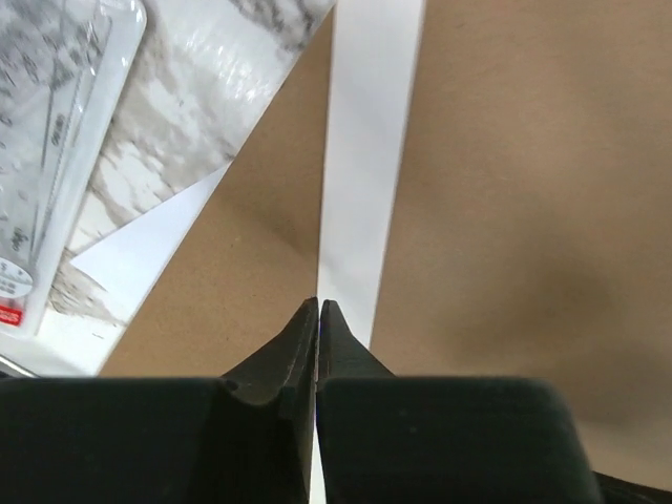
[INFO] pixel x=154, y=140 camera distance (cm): 14
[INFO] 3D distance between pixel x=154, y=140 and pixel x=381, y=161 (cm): 8
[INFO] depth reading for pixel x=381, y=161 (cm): 14
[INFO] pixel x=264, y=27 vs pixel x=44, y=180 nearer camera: pixel x=264, y=27
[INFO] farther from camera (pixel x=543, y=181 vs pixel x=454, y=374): pixel x=454, y=374
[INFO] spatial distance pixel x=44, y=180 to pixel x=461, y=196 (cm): 15
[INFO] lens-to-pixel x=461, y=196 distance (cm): 15
